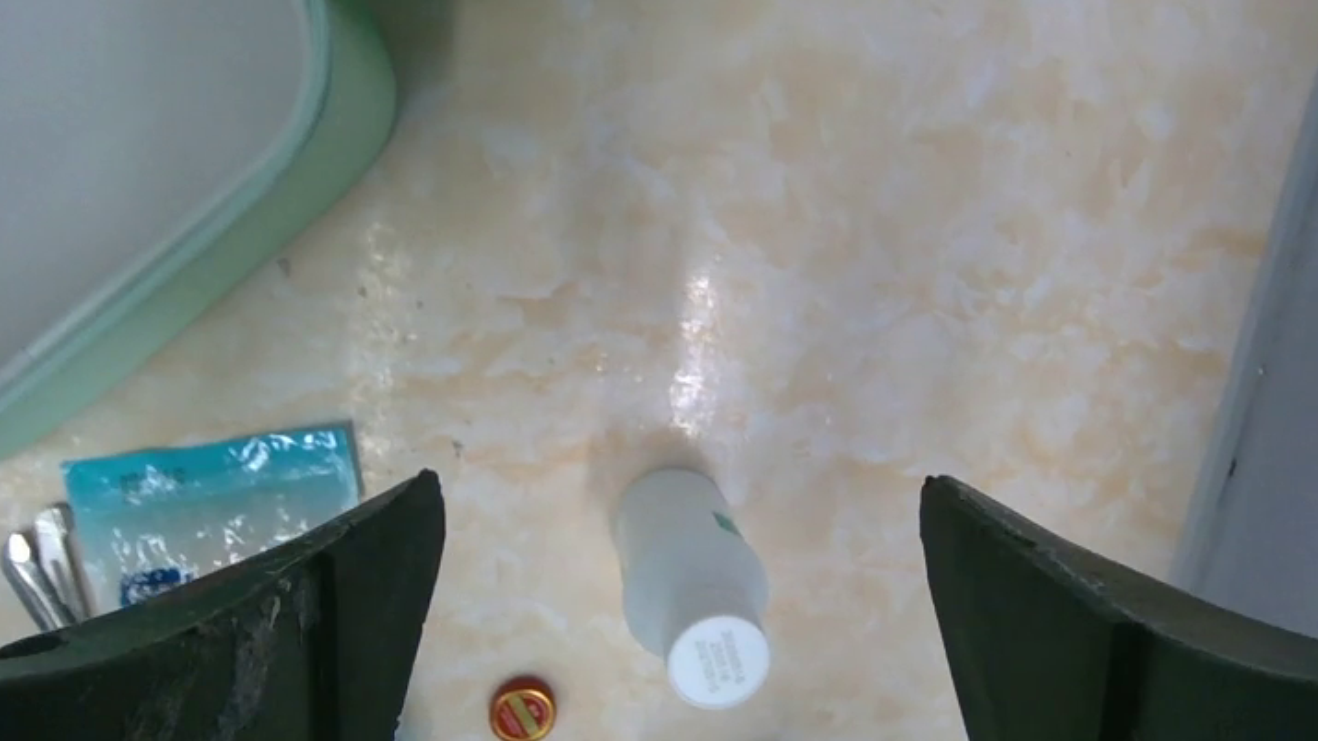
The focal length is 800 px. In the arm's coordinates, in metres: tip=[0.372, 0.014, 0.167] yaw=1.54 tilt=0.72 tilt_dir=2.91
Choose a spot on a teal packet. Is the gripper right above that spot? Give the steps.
Teal packet: at (181, 509)
Going straight down, the gripper lands at: (615, 371)
Offset right in the picture ≈ -0.152 m
Offset up in the picture ≈ -0.047 m
Picture right, in the arm's axes = (cos(yaw), sin(yaw)) = (cos(1.54), sin(1.54)) = (0.031, 1.000)
Picture up, in the arm's axes = (-sin(yaw), cos(yaw)) = (-1.000, 0.031)
Move = offset right × picture right + offset up × picture up = -0.152 × (0.031, 1.000) + (-0.047) × (-1.000, 0.031) = (0.042, -0.153) m
Goal = tip + move = (0.372, 0.014) + (0.042, -0.153) = (0.414, -0.139) m
Length of the move = √(0.042² + (-0.153)²) = 0.159 m
Lined up (within 0.02 m)? 0.159 ≥ 0.02, so no
